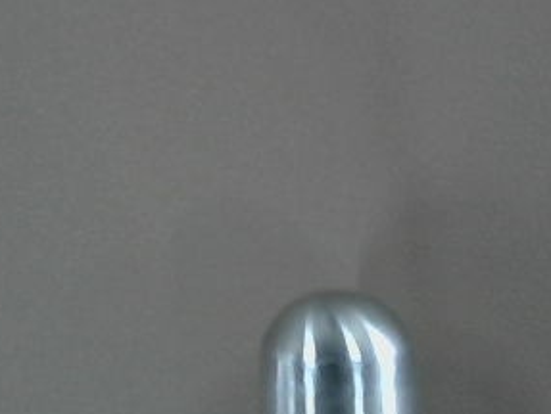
3D distance between the spot at pixel x=83, y=117 and the spot at pixel x=331, y=405: 2.8 inches.
direct distance the spot at pixel x=517, y=50–the spot at pixel x=400, y=296: 1.9 inches.
the spot at pixel x=331, y=405 depth value: 6.3 inches.
depth at the spot at pixel x=191, y=163: 6.6 inches.
the spot at pixel x=191, y=163 to the spot at pixel x=407, y=305 dist: 1.9 inches.
